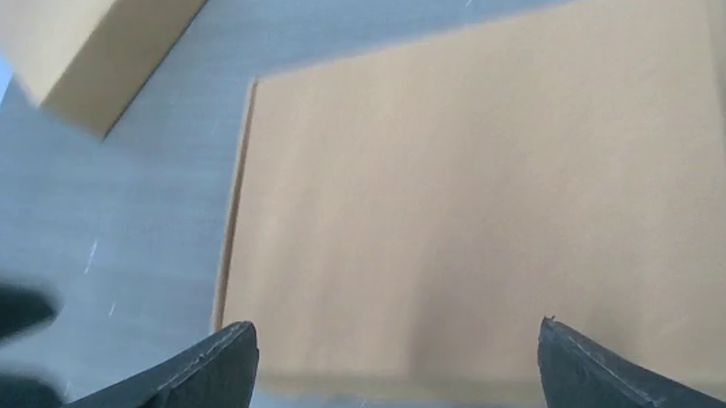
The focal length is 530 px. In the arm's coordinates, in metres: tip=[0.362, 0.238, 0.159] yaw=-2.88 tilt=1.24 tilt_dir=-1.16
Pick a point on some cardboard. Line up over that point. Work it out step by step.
Cardboard: pixel (448, 189)
Where the gripper would land: (476, 370)
Offset right in the image ≈ -0.009 m
Offset up in the image ≈ 0.085 m
Image right, in the arm's axes = (cos(yaw), sin(yaw)) = (cos(-2.88), sin(-2.88)) = (-0.966, -0.259)
Image up, in the arm's axes = (-sin(yaw), cos(yaw)) = (0.259, -0.966)
Move = offset right × image right + offset up × image up = -0.009 × (-0.966, -0.259) + 0.085 × (0.259, -0.966) = (0.031, -0.080) m
Goal = tip + move = (0.362, 0.238) + (0.031, -0.080) = (0.393, 0.158) m
Length of the move = √(0.031² + (-0.080)²) = 0.086 m
Lined up already (within 0.02 m)? 0.086 ≥ 0.02, so no
